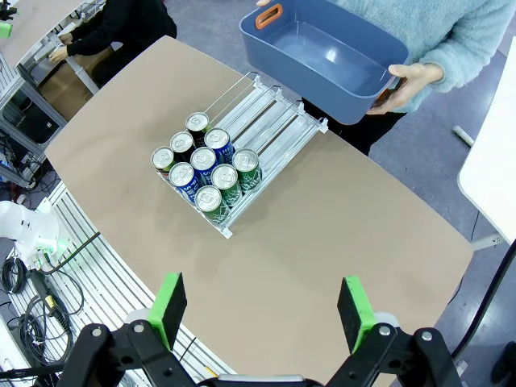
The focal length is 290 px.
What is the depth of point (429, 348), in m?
0.079
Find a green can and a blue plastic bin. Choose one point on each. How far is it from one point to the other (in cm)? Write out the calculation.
Green can: pixel (224, 176), depth ≈ 55.2 cm
Blue plastic bin: pixel (319, 48), depth ≈ 54.1 cm
Difference across the image ≈ 33.4 cm
Depth difference = 55.2 - 54.1 = 1.1 cm
Straight-line distance = √(difference across the image² + depth difference²) = √(33.4² + 1.1²) = 33.4 cm
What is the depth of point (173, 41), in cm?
87.4
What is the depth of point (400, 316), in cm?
57.3
